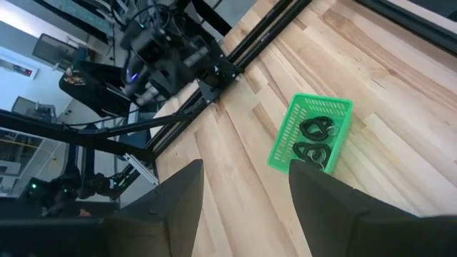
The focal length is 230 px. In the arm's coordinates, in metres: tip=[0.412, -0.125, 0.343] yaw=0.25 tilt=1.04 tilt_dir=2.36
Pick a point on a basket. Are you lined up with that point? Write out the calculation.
Basket: at (286, 143)
Where the gripper would land if lowered straight down: (388, 222)
Offset right in the picture ≈ -0.130 m
Offset up in the picture ≈ 0.155 m
Picture right, in the arm's axes = (cos(yaw), sin(yaw)) = (cos(0.25), sin(0.25)) = (0.969, 0.247)
Picture up, in the arm's axes = (-sin(yaw), cos(yaw)) = (-0.247, 0.969)
Move = offset right × picture right + offset up × picture up = -0.130 × (0.969, 0.247) + 0.155 × (-0.247, 0.969) = (-0.164, 0.118) m
Goal = tip + move = (0.412, -0.125) + (-0.164, 0.118) = (0.248, -0.007) m
Distance to move = √((-0.164)² + 0.118²) = 0.202 m
Lined up (within 0.02 m)? 0.202 ≥ 0.02, so no
